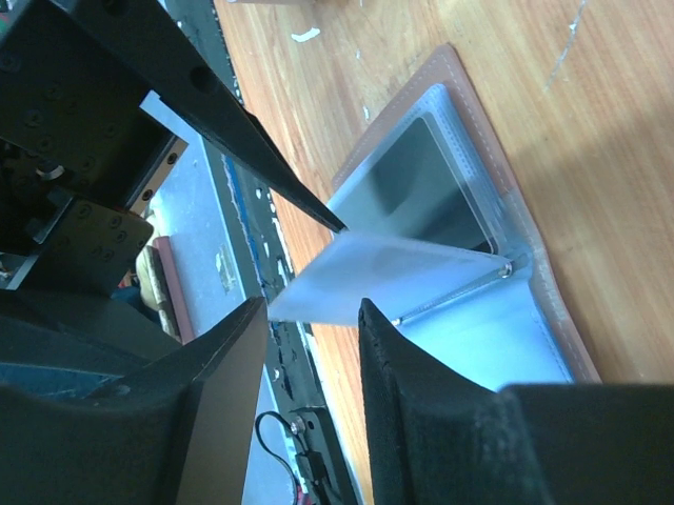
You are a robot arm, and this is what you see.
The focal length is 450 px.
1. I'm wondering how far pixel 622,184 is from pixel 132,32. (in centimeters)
Somewhere around 14cm.
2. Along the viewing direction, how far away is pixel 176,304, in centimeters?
About 71cm from the camera.
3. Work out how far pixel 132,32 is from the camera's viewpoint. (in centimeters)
It's roughly 13cm from the lens.
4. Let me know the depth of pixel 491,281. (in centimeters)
Looks like 15cm.
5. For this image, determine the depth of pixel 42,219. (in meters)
Approximately 0.17m.
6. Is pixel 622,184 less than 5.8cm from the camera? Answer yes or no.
No
